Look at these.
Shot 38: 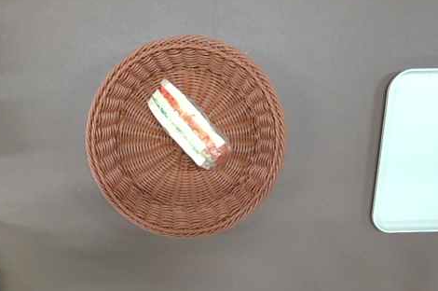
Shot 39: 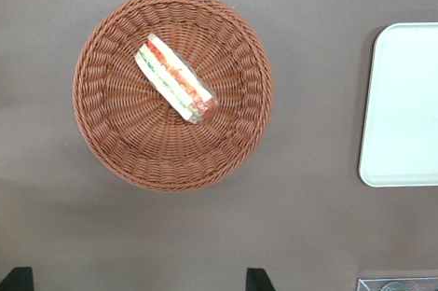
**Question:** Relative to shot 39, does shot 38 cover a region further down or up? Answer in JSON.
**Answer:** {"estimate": "up"}

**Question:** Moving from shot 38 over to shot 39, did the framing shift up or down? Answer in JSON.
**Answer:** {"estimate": "down"}

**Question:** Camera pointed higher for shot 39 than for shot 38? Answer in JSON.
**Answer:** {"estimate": "no"}

